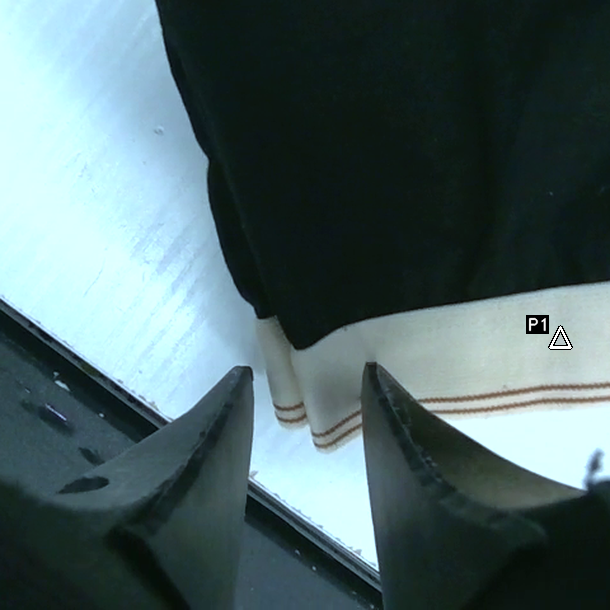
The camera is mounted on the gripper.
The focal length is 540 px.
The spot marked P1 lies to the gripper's right.
